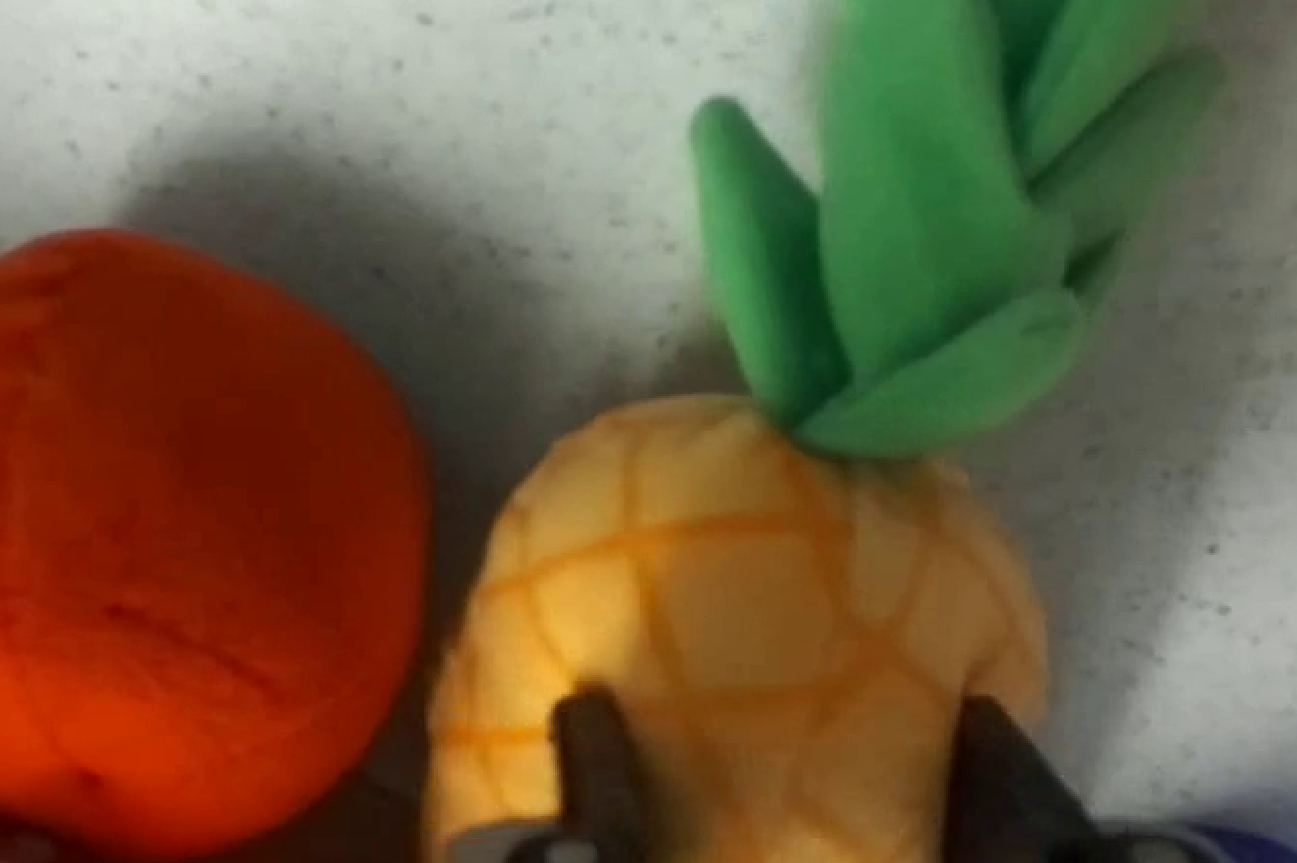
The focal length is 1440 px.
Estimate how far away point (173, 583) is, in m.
0.163
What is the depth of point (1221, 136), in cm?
18.0
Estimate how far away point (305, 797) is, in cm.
18.7
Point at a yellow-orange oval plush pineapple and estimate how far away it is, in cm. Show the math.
Position in the image: (740, 581)
Endpoints: (457, 629), (942, 804)
Apparent span = sqrt((942 - 457)^2 + (804 - 629)^2) = 516 px
Physical span: about 6.1 cm
Depth = focal length * physical span / apparent span = 1440 * 6.1 / 516 = 17.0 cm
